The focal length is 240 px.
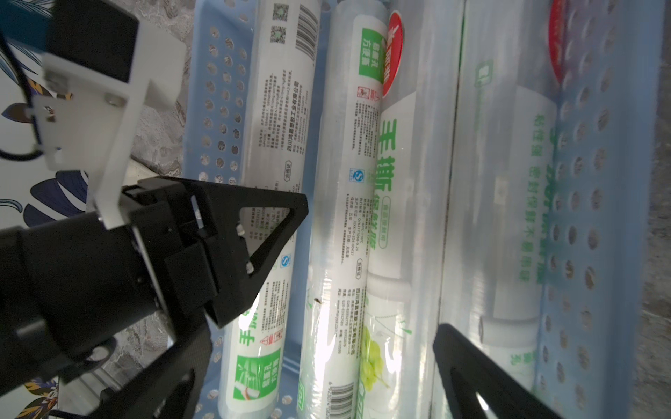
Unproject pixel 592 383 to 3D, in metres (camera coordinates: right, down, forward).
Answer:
(0.105, 0.065, 0.093)

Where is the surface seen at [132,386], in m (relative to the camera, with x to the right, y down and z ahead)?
(-0.052, 0.046, 0.063)

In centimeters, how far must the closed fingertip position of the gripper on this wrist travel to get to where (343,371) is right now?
9.4

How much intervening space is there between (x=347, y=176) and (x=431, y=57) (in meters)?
0.084

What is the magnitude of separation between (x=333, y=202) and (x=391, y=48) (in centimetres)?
10.7

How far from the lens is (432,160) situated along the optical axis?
0.144m

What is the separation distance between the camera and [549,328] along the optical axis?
11.7cm

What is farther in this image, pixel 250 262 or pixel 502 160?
pixel 250 262

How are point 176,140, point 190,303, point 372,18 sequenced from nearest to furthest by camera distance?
1. point 190,303
2. point 372,18
3. point 176,140

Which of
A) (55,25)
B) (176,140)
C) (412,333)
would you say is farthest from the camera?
(176,140)

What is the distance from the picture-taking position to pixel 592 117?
0.099m

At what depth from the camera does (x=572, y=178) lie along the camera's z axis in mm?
108

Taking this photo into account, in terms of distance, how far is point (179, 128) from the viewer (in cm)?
32.7

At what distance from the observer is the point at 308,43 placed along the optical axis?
168 mm

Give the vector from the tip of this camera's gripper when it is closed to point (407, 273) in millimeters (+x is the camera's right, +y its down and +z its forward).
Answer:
(49, -12, 50)

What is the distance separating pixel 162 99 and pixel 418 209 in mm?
148

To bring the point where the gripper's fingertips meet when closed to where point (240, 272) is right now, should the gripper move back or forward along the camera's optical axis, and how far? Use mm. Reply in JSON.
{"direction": "forward", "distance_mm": 33}

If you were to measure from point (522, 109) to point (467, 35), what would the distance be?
5.2cm

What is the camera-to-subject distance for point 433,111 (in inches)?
5.63

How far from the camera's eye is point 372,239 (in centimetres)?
16.3

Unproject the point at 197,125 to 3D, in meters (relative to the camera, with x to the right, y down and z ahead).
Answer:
(-0.110, -0.064, 0.200)

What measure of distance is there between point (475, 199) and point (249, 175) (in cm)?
14.1

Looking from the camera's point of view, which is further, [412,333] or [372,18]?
[372,18]

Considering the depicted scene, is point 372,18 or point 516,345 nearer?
point 516,345

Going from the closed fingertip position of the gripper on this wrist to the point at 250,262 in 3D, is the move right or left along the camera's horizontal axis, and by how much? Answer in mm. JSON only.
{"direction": "left", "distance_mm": 47}

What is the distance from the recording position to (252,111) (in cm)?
16.3

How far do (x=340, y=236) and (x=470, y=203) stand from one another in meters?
0.081
